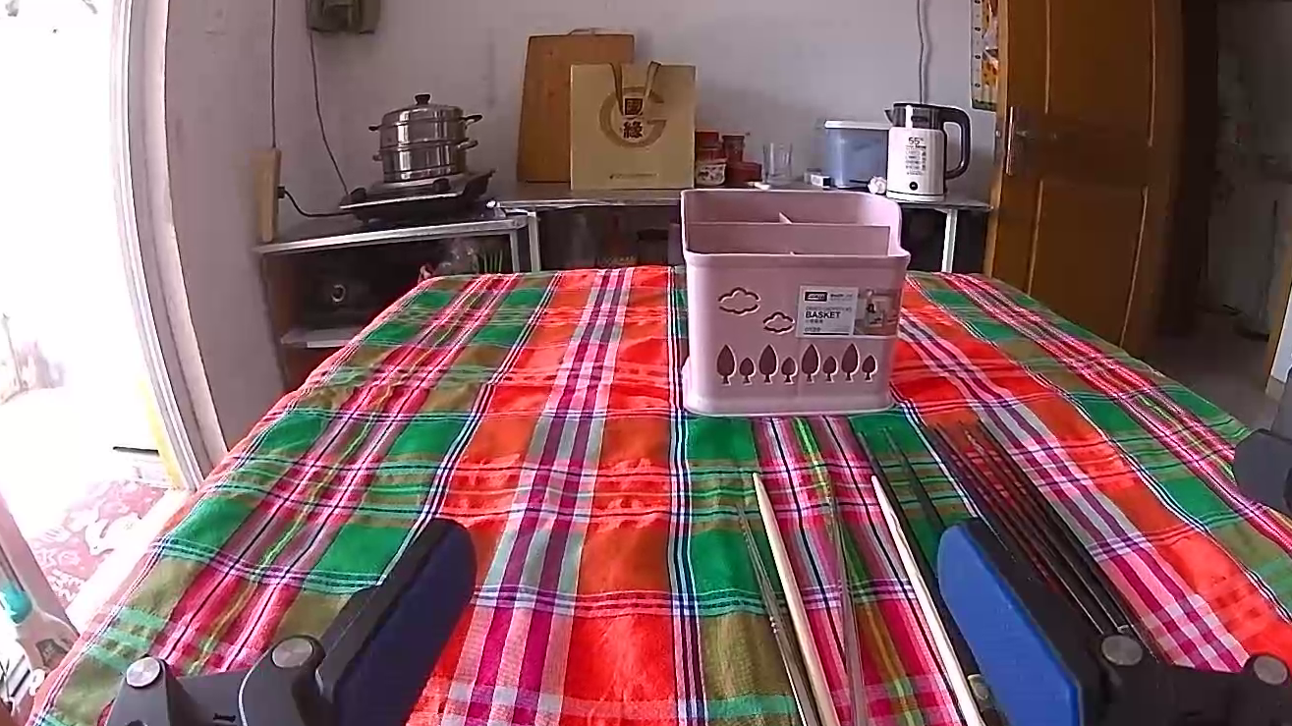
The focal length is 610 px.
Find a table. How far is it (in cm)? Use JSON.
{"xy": [540, 452], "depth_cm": 35.0}
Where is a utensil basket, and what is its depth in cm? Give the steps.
Position in the image: (793, 306)
Edge pixels: (688, 302), (901, 302)
Apparent span = 901 - 688 = 213 px
True span ≈ 14.0 cm
Distance from the camera = focal length · true span / apparent span = 610 · 14.0 / 213 = 40.1 cm
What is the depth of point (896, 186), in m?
1.381
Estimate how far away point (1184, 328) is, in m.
2.653
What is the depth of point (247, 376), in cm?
117.9
